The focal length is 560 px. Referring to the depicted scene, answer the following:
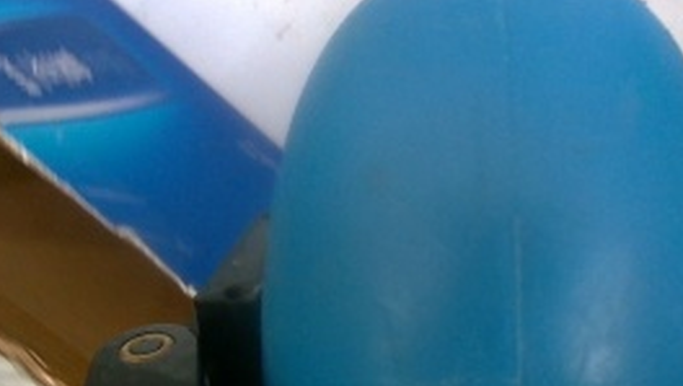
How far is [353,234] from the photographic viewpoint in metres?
0.066

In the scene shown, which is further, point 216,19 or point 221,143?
point 216,19

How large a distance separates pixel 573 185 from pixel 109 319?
30.0 centimetres

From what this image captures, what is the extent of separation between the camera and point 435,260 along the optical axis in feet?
0.203

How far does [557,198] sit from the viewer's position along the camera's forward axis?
2.38 inches

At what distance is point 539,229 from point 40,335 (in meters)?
0.282

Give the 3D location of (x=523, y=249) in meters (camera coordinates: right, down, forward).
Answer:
(0.020, 0.006, 0.060)

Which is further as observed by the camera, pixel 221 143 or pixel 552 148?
pixel 221 143

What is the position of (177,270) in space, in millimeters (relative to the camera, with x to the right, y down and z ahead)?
(-65, 31, 233)

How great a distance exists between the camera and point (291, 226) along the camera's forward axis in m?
0.072

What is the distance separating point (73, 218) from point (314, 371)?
0.323m

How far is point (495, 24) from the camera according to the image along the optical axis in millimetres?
71

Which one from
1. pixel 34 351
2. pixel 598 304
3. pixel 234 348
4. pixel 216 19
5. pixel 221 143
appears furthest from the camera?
pixel 216 19

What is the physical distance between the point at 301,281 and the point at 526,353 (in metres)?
0.028

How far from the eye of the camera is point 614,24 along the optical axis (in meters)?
0.071

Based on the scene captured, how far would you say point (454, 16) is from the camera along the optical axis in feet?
0.240

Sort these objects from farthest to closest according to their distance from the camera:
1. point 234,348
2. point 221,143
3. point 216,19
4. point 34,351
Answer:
point 216,19, point 221,143, point 34,351, point 234,348

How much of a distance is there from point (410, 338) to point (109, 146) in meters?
0.232

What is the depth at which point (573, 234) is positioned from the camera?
0.059 metres

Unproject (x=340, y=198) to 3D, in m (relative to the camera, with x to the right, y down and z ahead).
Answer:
(0.000, 0.001, 0.068)

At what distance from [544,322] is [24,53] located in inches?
10.91

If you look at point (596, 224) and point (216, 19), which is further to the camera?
point (216, 19)

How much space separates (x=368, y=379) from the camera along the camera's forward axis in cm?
6.1
